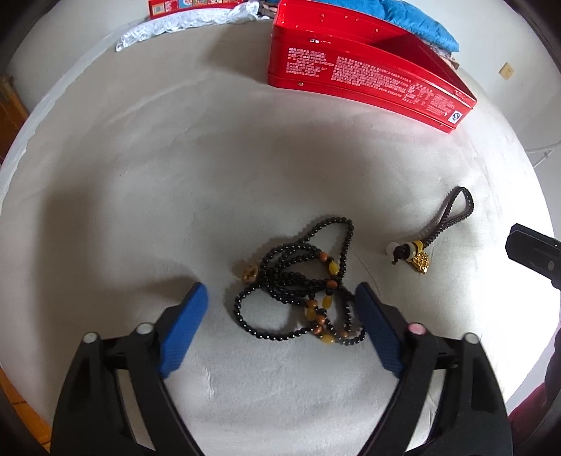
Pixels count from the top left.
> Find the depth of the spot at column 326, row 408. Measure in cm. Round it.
10 centimetres
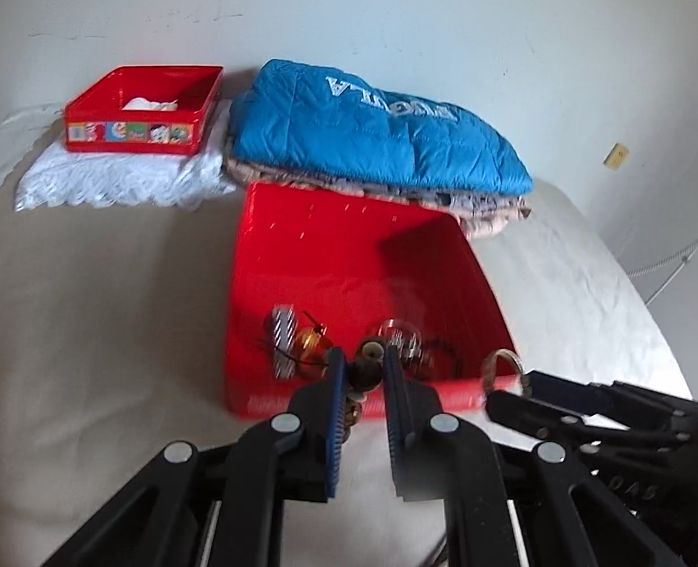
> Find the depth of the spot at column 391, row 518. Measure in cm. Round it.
23 centimetres
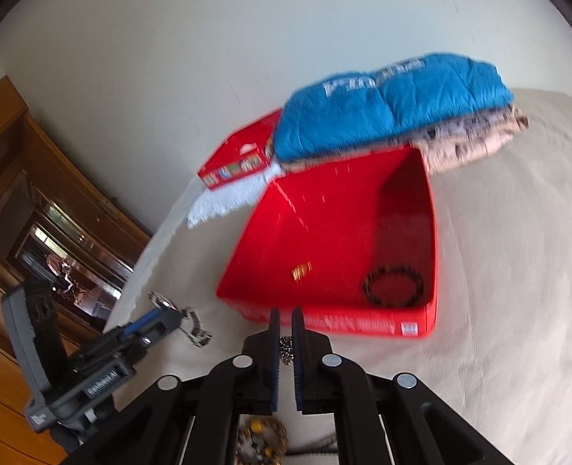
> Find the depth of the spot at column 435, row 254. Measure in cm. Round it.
17 centimetres
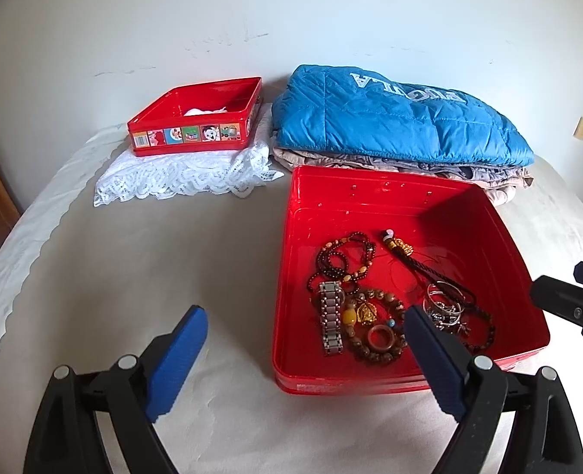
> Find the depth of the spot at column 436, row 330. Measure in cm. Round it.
8 centimetres
